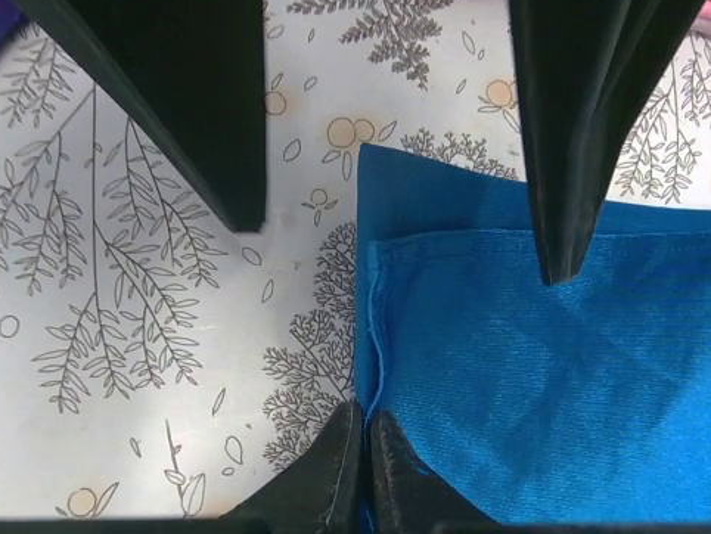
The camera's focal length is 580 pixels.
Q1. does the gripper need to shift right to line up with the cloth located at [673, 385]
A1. yes

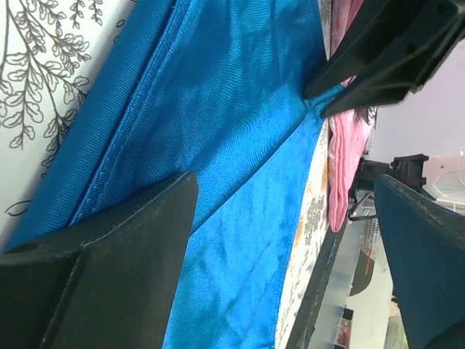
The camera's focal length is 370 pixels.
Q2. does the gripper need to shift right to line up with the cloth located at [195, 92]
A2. no

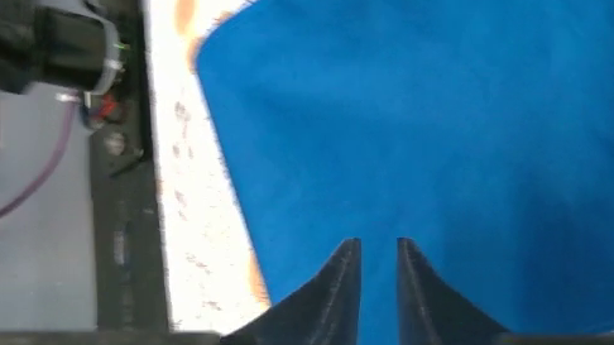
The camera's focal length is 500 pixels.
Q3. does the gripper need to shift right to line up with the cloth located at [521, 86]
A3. yes

